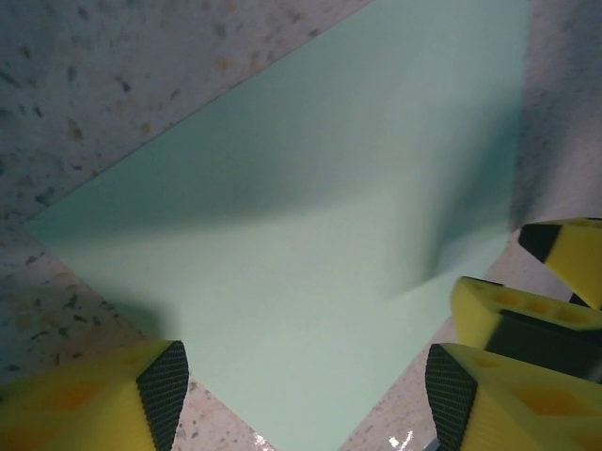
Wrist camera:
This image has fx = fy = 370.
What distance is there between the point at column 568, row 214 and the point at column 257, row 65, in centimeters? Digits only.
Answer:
36
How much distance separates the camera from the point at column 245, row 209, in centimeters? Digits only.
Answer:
10
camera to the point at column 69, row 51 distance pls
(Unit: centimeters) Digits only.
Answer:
6
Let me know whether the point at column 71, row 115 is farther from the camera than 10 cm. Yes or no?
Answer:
No.
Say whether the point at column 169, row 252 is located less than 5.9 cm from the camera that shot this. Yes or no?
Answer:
No.
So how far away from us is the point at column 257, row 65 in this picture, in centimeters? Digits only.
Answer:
8
